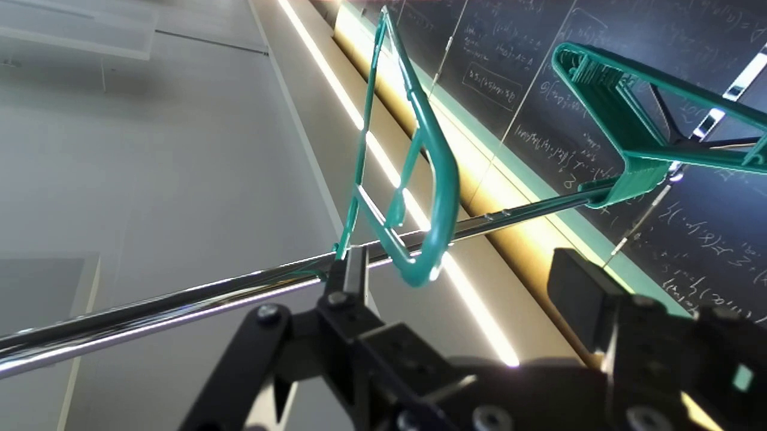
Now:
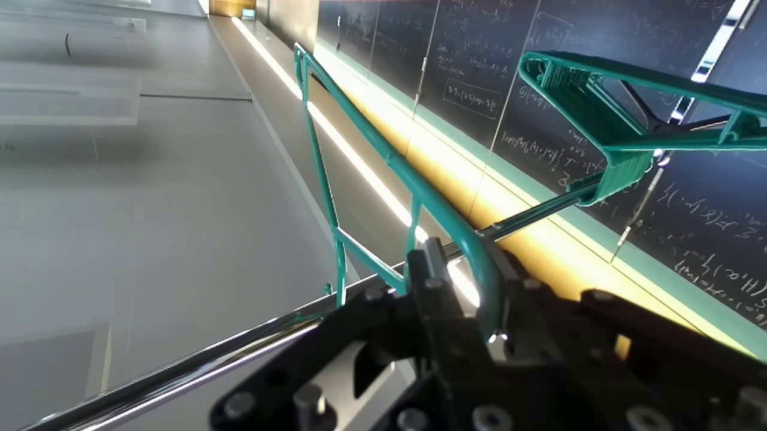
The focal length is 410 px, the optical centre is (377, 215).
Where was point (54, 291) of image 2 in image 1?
[46, 214]
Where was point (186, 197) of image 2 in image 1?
[189, 141]
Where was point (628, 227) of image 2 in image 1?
[624, 238]
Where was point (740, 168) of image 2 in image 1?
[748, 197]
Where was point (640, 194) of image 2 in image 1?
[643, 208]
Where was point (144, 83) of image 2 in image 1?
[160, 19]
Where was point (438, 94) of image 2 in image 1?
[458, 77]
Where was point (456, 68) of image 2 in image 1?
[481, 53]
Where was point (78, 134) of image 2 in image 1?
[87, 61]
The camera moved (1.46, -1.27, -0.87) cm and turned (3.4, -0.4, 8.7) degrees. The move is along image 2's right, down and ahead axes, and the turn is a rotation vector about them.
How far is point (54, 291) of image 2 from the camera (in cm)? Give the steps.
In image 1: (46, 214)
Lens distortion: small
With the camera's turn undone = (46, 214) rotated by (-3.4, 0.4, -8.7) degrees = (54, 288)
Disparity in y = 288 - 291 = -3 px, too small to triangulate
Estimated depth ≈ 200.8 cm
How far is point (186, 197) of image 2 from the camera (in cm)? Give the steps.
In image 1: (189, 141)
Lens distortion: small
With the camera's turn undone = (189, 141) rotated by (-3.4, 0.4, -8.7) degrees = (187, 195)
Disparity in y = 195 - 197 = -2 px, too small to triangulate
Estimated depth ≈ 290.4 cm
